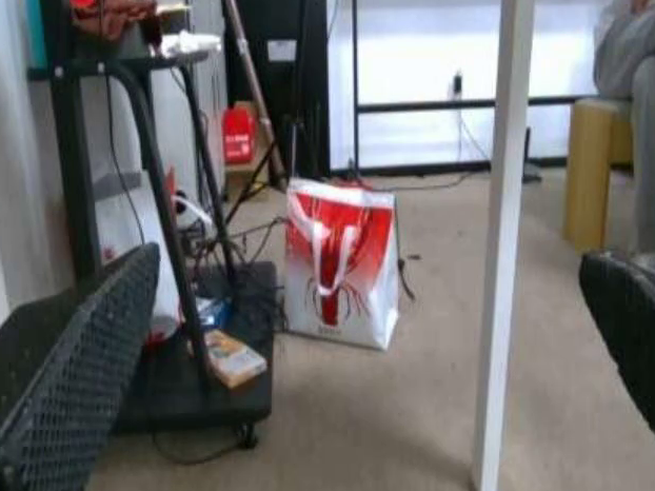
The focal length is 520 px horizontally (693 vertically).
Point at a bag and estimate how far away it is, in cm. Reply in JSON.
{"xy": [341, 279], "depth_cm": 130.0}
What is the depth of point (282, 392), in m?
1.19
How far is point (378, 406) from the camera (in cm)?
113.3
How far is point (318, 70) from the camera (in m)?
2.78
